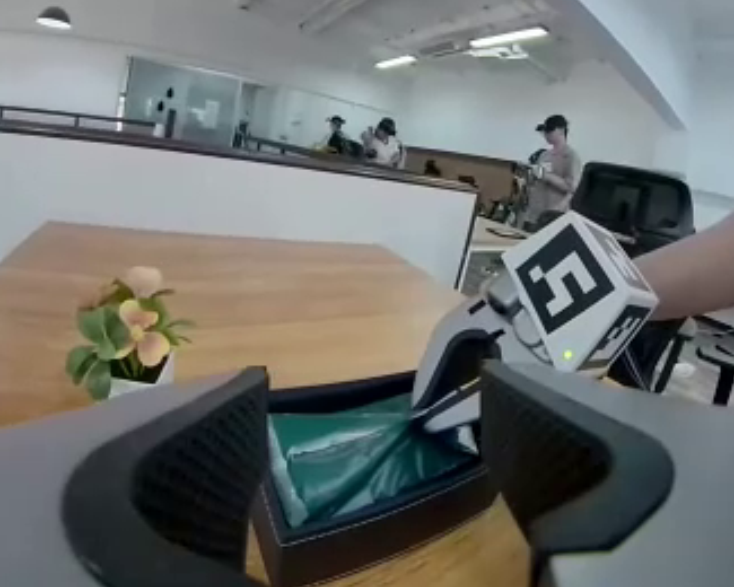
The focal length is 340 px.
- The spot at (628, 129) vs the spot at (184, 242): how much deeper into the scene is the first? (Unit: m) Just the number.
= 2.53
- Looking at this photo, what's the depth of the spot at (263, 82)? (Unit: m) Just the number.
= 4.49
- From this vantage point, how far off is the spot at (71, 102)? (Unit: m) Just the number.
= 4.00
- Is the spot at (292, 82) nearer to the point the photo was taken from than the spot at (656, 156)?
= no
